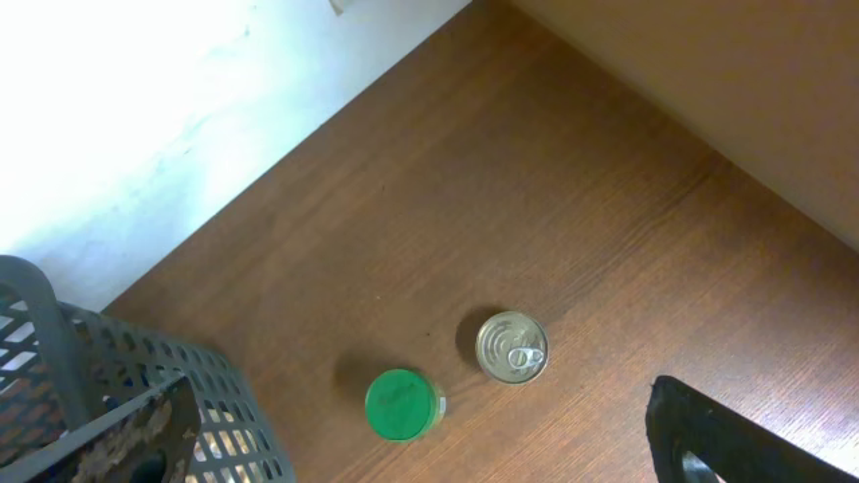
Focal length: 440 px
**Question:** narrower than 16 cm, the green-lidded jar near (404, 403)? Reply YES or NO.
**Answer:** YES

**Question:** will need to grip the tin can near (512, 336), how wide is it
Give it in centimeters. A rough figure will do.
**Answer:** roughly 7 cm

**Question:** Please identify which of the tin can near (512, 336) and the basket is nearest the camera.
**Answer:** Looks like the basket.

**Question:** Estimate the distance between the camera and the green-lidded jar near (404, 403). Give it in centimeters. A rough figure will do.
**Answer:** About 41 cm.

